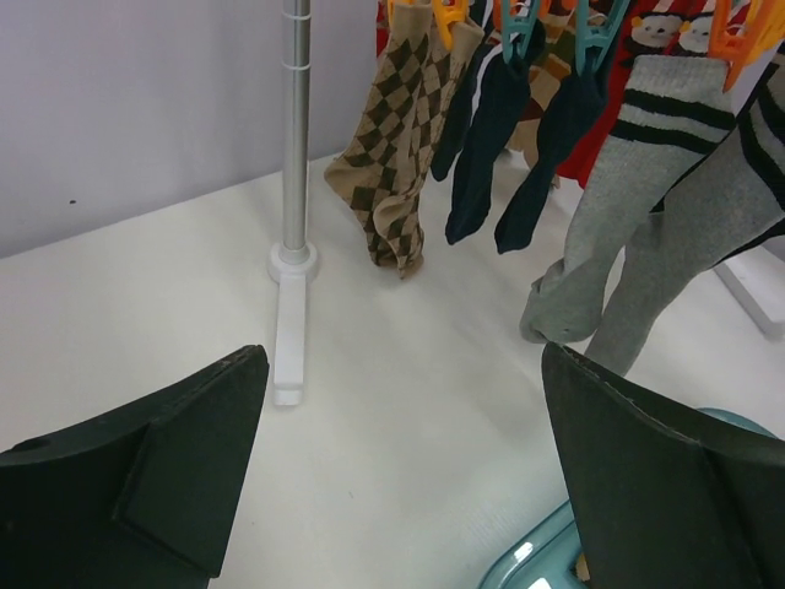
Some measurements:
Would the teal clip at pixel (590, 36) remain out ahead of the end effector after it moves 400 mm forward?
[1] Yes [2] No
Answer:
2
How far would the fingers have to move in a straight line to touch the plain grey sock at pixel (729, 201)?
[1] 102 mm [2] 22 mm [3] 47 mm [4] 218 mm
Answer:
4
Looking down from my wrist, is the teal clip at pixel (590, 36) off to my left?
[1] Yes [2] No
Answer:
2
